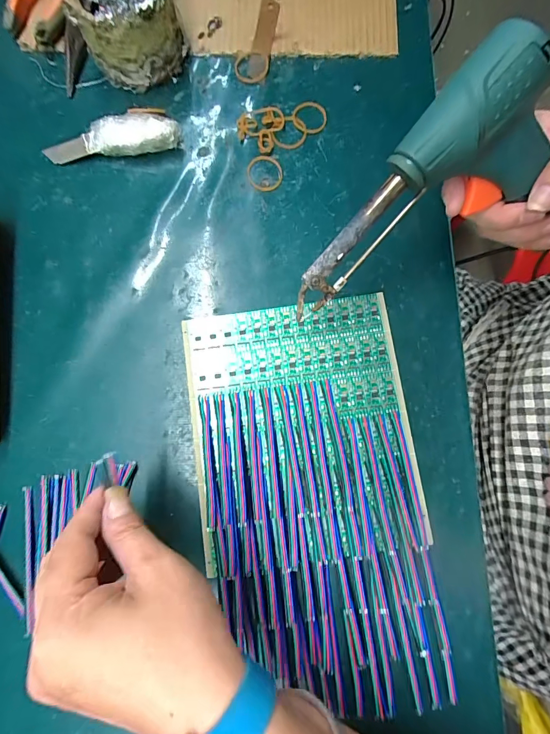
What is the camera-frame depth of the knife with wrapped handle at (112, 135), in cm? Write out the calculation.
Edge pixels: (42, 152), (182, 135)
Actual size across the view ≈ 12.2 cm
Size in the image = √((182 - 42)² + (152 - 135)²) = 141 px
Focal length ≈ 370 px
Distance from the camera = focal length · actual size / size in the image = 370 · 12.2 / 141 = 32.0 cm
